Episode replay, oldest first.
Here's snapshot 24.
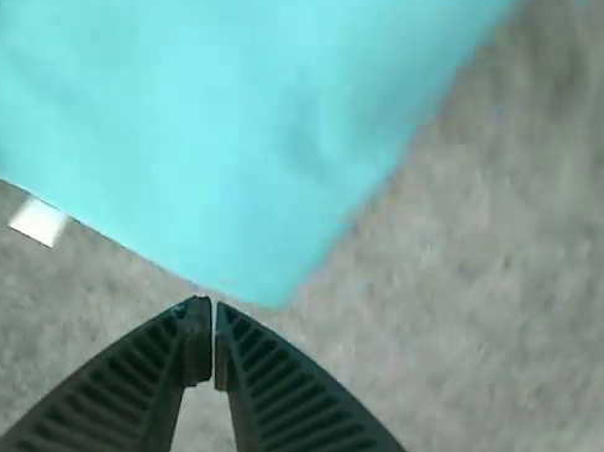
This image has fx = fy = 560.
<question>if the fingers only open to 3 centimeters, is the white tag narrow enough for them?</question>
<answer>Yes</answer>
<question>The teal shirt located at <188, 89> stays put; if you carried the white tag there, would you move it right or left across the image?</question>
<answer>Right</answer>
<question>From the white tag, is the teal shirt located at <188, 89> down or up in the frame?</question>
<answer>Up</answer>
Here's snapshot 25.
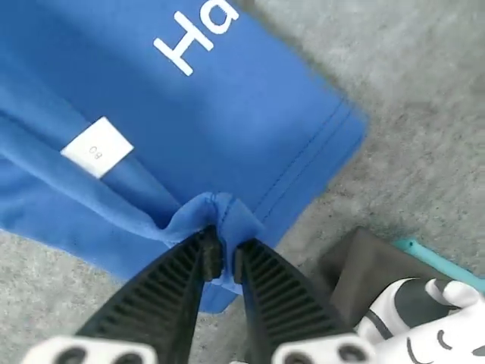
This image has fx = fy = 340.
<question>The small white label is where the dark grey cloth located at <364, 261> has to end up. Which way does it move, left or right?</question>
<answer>Left</answer>
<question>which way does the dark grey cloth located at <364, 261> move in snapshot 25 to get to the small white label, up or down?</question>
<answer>Up</answer>
